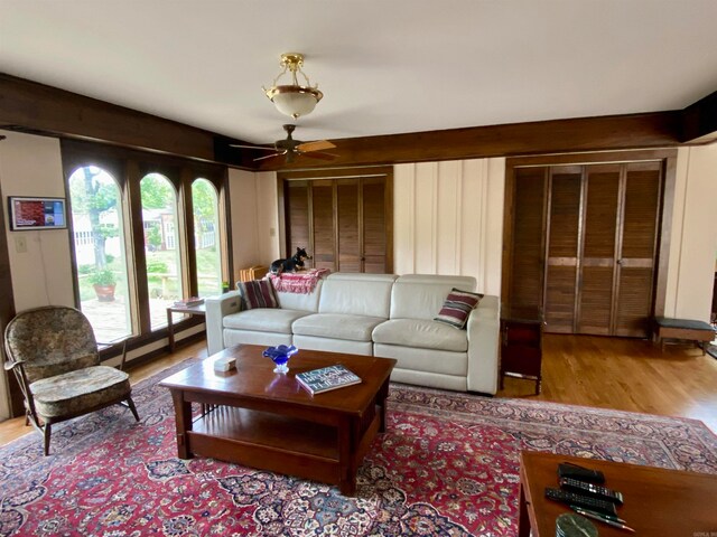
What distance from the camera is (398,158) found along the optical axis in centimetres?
495

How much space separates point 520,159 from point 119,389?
4580 millimetres

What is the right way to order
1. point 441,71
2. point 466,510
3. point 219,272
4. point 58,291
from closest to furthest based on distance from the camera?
point 466,510
point 441,71
point 58,291
point 219,272

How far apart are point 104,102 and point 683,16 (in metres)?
4.06

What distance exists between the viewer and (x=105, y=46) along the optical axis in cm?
231

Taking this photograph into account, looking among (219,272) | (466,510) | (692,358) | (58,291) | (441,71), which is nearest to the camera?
(466,510)

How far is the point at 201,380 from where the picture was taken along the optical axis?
2.43 m

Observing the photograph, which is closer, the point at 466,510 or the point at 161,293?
the point at 466,510

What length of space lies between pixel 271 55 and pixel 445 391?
111 inches

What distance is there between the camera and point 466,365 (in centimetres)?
325

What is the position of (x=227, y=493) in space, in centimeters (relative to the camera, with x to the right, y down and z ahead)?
(-69, 120, 212)

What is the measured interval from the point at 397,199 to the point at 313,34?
10.4 feet

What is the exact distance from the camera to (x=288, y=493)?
2.12m

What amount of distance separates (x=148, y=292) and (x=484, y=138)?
4089 mm

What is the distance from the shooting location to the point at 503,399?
318 centimetres

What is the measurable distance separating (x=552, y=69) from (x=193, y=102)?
2887 millimetres

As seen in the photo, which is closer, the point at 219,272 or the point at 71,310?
the point at 71,310

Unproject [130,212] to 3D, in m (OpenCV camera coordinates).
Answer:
(-2.31, -0.57, 4.04)

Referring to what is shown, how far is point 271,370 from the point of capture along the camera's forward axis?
2582 mm

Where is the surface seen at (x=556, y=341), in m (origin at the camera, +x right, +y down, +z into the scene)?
(2.31, 0.86, 4.66)

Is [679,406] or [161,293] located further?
[161,293]

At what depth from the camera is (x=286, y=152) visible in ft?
11.3

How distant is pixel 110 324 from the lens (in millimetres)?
3959
